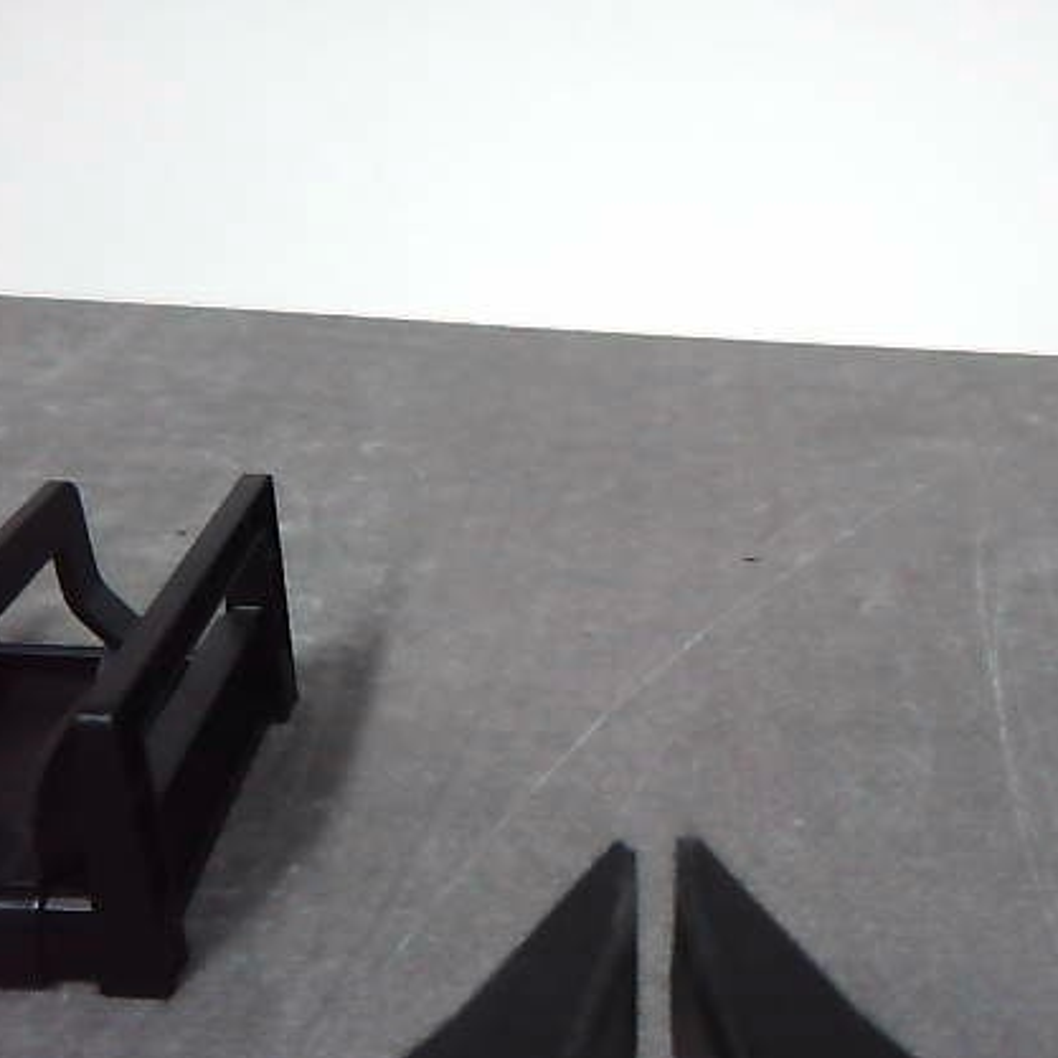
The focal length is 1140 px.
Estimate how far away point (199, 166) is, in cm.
65.6
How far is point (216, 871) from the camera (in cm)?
29.6
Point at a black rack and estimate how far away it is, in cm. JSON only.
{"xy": [26, 810], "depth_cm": 27.2}
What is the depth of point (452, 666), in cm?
38.4
